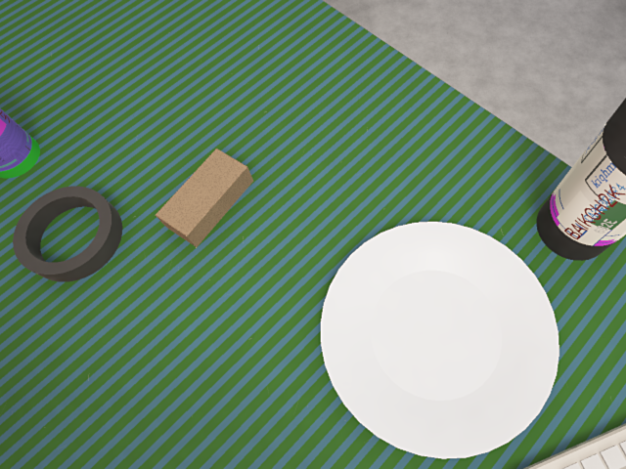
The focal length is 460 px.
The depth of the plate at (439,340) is 43.4 cm.
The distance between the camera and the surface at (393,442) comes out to 38.9 cm.
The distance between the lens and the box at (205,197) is 49.3 cm.
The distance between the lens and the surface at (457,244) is 46.1 cm.
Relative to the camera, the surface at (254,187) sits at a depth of 52.9 cm.
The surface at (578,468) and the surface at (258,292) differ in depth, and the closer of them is the surface at (578,468).
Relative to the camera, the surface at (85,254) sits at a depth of 48.8 cm.
